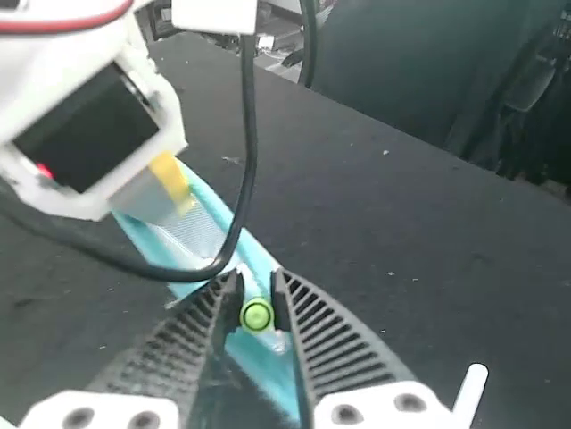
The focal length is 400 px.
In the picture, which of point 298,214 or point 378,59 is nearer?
point 298,214

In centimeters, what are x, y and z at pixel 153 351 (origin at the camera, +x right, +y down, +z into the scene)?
(-2.8, 3.1, 8.9)

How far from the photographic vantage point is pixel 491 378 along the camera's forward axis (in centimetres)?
28.8

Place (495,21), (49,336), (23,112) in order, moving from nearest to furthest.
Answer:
(23,112)
(49,336)
(495,21)

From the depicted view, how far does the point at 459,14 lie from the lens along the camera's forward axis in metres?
0.532

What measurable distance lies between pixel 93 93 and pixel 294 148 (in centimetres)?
36.6

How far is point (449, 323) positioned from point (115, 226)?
298mm

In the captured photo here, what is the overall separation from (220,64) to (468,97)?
0.371m

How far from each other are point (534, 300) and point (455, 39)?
1.251ft

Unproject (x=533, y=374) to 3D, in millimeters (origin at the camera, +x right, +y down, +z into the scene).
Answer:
(181, 118, 290)

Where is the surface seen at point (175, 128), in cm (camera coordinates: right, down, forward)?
(-2.9, -2.2, 11.3)

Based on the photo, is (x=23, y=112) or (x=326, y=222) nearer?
(x=23, y=112)

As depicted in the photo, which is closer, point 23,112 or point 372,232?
point 23,112

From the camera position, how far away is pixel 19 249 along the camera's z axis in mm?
357

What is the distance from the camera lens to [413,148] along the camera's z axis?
452 mm

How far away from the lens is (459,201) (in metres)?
0.400

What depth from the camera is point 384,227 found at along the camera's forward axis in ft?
1.241

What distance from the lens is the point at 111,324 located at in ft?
1.018

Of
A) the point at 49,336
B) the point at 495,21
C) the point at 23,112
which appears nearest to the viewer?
the point at 23,112

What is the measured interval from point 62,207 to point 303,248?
0.270 m

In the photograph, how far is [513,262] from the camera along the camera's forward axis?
1.156 feet

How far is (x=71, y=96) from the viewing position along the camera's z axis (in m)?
0.093

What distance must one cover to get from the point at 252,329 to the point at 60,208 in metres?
0.064
